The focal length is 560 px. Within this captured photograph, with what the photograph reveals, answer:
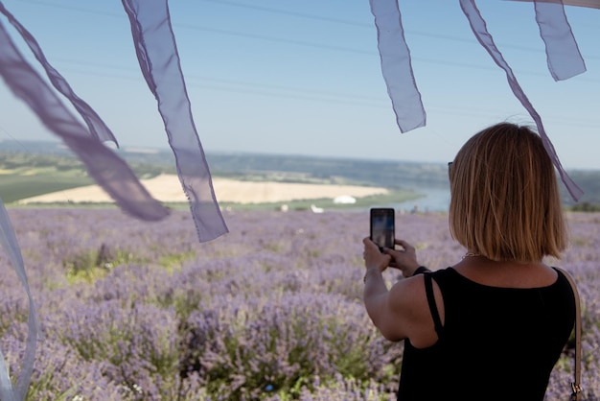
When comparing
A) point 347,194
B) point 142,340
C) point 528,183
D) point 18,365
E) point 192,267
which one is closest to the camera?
point 528,183

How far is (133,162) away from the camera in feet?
3.81

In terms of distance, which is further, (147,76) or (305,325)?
(305,325)

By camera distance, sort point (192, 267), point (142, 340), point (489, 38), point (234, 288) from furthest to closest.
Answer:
point (192, 267), point (234, 288), point (142, 340), point (489, 38)

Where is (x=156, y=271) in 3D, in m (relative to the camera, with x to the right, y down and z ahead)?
(-1.07, 0.53, 4.19)

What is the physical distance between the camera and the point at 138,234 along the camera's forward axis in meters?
7.46

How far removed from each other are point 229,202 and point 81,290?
1389cm

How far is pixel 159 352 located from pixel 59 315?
70 cm

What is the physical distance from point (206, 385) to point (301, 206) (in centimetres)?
1946

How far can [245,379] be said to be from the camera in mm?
2549

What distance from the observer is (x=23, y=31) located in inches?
41.7

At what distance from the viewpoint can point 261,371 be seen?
8.50 ft

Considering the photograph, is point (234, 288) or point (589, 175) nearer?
point (234, 288)

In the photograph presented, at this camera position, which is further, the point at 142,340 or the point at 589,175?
the point at 589,175

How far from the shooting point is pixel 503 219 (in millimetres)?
1067

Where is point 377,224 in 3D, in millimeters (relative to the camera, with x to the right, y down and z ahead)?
(212, 67, 1536)

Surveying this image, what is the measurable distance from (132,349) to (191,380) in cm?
32

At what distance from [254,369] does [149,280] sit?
1.56 meters

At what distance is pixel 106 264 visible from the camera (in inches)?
223

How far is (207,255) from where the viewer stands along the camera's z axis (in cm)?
600

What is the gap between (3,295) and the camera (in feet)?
9.90

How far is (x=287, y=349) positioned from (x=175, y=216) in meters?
9.22

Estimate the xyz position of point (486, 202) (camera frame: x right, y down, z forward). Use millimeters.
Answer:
(356, 5, 1067)
